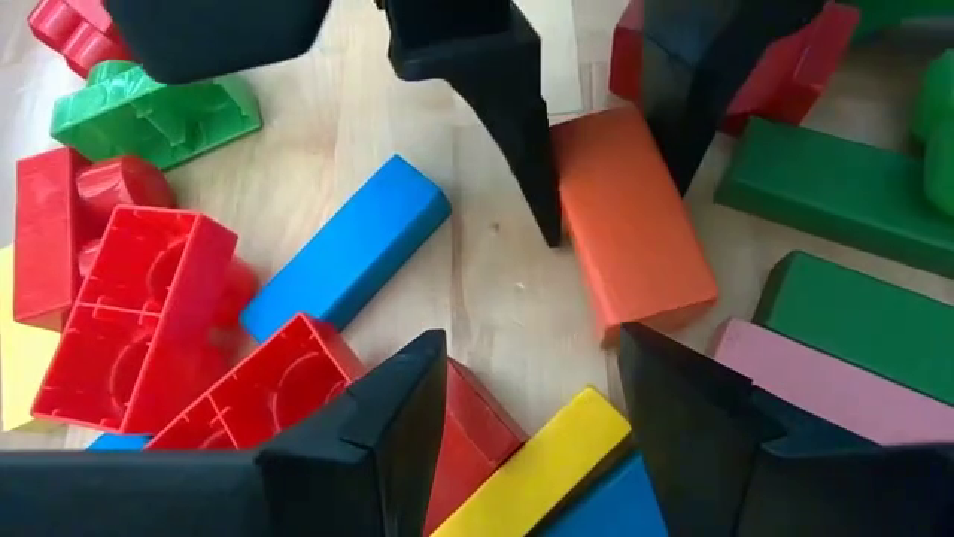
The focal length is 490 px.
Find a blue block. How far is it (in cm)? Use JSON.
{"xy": [359, 248], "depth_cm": 15.2}
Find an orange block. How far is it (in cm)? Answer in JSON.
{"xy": [650, 282], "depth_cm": 11.6}
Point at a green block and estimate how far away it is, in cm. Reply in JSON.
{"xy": [127, 117], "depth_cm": 17.5}
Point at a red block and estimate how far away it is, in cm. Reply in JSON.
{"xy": [303, 366], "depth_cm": 13.1}
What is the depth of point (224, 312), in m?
0.153
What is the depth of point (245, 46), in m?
0.081
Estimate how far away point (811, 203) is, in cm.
13.0
